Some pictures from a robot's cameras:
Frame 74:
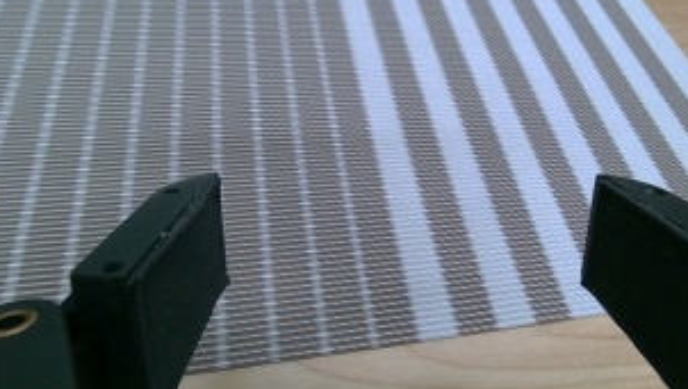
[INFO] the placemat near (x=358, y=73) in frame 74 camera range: 180 millimetres.
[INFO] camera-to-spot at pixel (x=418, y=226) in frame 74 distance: 149 millimetres.
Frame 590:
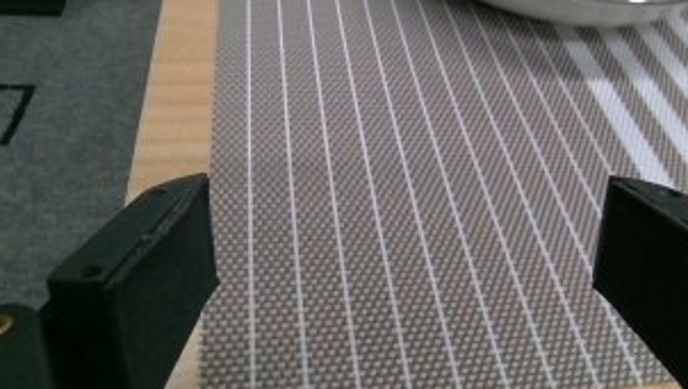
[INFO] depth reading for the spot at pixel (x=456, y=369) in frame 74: 128 millimetres.
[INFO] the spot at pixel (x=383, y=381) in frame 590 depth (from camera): 126 millimetres.
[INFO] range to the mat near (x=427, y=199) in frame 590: 159 millimetres.
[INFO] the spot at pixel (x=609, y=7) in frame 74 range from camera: 223 millimetres.
